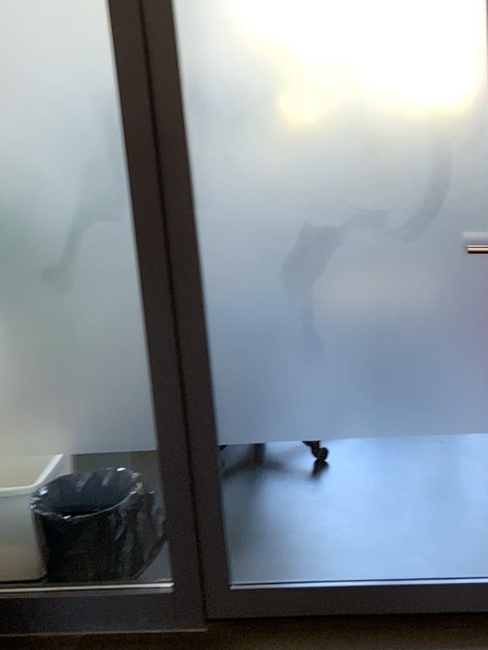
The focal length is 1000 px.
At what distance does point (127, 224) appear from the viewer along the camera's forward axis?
8.39ft

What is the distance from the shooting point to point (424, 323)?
2.57 meters

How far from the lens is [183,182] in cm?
252

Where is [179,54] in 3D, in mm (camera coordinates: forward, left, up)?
(2428, 161, 662)

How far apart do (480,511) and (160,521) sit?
104 centimetres

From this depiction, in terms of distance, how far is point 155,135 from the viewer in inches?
97.4

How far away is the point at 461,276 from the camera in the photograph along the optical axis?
2.52m

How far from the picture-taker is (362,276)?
8.37 ft

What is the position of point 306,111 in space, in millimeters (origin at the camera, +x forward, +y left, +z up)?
(2443, -153, 527)

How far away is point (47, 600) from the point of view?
2891mm

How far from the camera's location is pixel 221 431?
2.73 metres

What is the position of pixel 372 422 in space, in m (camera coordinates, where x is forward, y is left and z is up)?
(2.66, -0.34, -0.25)

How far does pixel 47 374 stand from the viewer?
2.73m

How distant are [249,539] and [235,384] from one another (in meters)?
0.73
